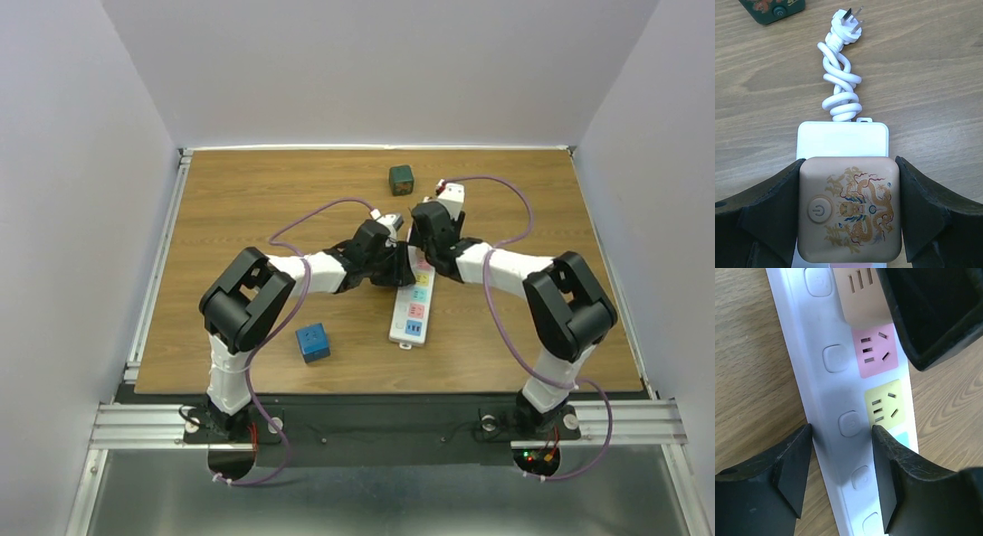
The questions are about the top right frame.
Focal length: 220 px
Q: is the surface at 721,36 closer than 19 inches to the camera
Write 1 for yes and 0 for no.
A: 1
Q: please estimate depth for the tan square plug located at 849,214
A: 4.6 inches.
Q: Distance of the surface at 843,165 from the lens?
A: 4.7 inches.
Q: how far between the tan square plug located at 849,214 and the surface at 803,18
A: 8.3 inches.
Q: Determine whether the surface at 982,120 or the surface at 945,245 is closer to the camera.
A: The surface at 945,245.
